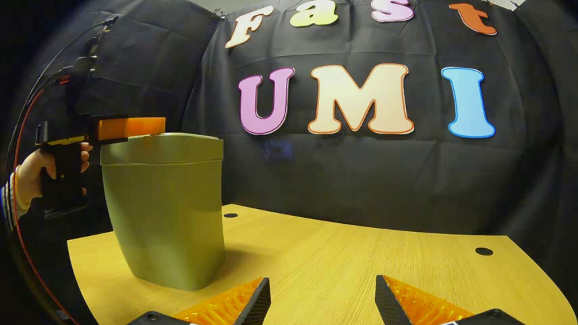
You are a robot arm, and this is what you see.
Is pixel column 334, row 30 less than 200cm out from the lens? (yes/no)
Yes

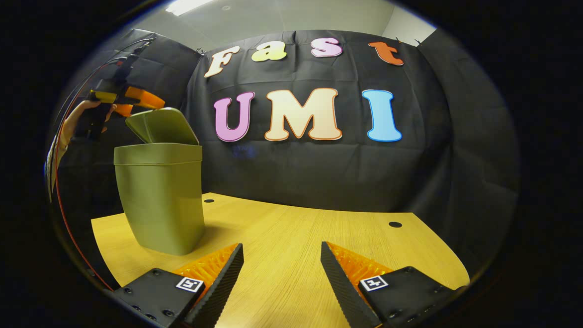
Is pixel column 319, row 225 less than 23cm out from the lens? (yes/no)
No

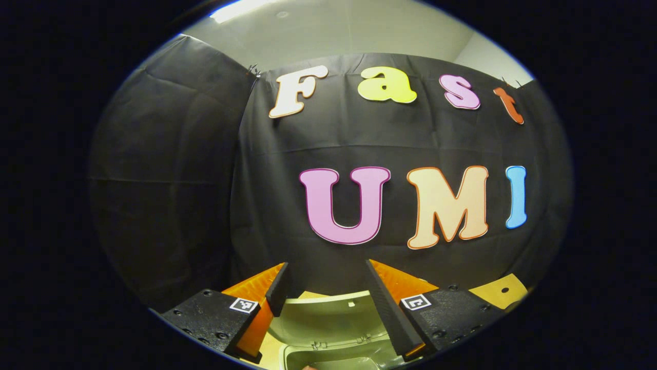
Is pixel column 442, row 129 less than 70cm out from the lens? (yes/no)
Yes

